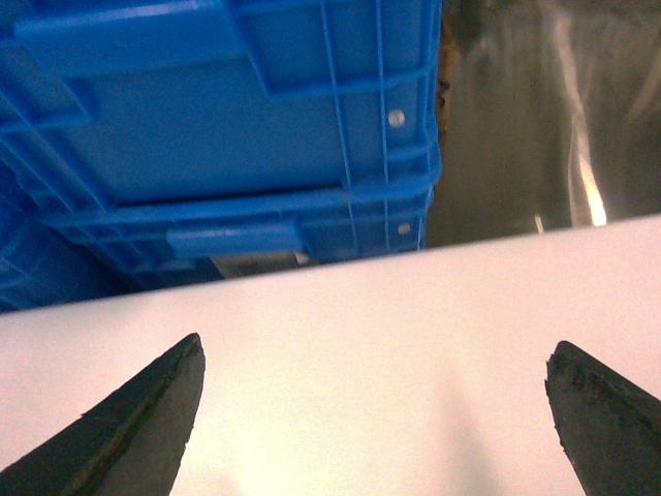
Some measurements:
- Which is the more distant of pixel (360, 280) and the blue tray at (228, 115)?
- pixel (360, 280)
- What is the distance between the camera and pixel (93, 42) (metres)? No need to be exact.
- Depth: 0.21 m.
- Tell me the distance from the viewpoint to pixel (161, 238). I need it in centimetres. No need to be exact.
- Pixel (161, 238) sits about 35 cm away.
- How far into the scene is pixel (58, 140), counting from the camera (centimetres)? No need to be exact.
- Roughly 27 cm from the viewpoint.
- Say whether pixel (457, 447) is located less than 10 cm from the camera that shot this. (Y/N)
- N
